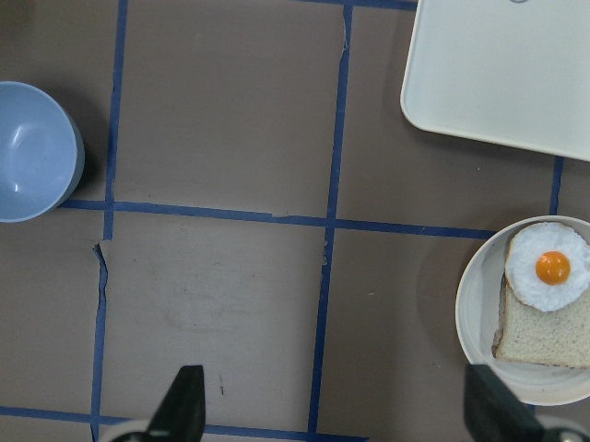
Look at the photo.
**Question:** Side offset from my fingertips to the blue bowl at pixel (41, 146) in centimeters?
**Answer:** Looks like 29 cm left.

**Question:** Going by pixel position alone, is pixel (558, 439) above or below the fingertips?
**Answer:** Pixel (558, 439) appears below the fingertips in the picture.

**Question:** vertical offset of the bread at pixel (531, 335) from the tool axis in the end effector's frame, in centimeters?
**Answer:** It's 9 cm down in the gripper's frame.

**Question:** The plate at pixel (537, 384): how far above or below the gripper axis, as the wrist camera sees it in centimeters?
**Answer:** You need 15 cm down.

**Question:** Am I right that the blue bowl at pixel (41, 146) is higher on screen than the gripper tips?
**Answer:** Yes.

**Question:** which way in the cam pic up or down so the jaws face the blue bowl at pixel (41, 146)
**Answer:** The answer is up.

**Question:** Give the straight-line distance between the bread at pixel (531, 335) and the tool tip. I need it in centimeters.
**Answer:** 38 cm in a straight line.

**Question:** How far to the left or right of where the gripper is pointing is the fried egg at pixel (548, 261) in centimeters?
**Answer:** Around 24 cm right.

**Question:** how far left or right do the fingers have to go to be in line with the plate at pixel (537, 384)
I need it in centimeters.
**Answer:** Looks like 24 cm right.

